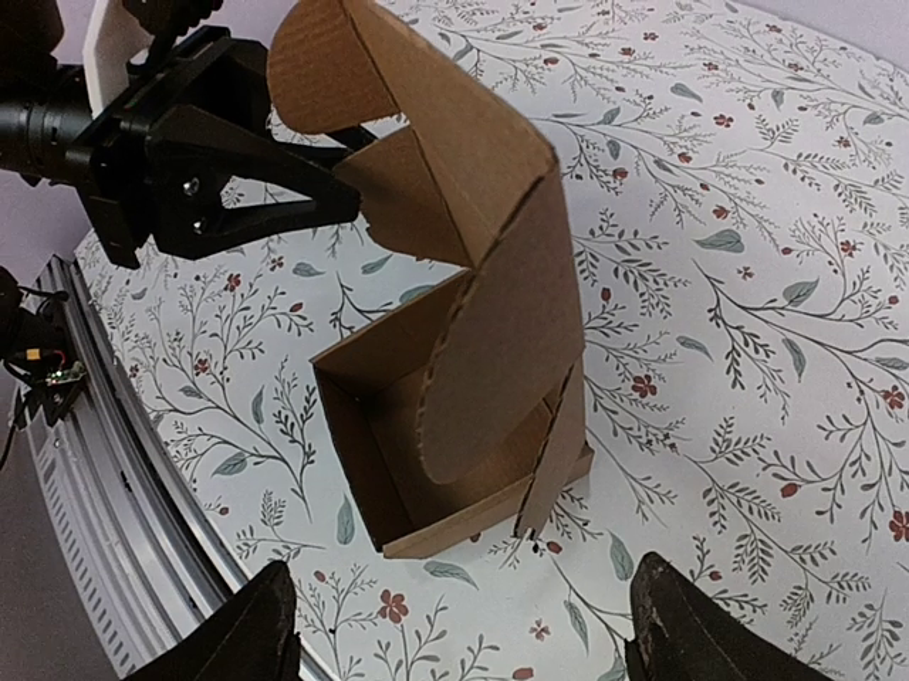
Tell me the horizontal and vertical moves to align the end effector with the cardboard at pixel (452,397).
left: 0 centimeters, up: 5 centimeters
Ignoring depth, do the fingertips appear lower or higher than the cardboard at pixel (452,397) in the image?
lower
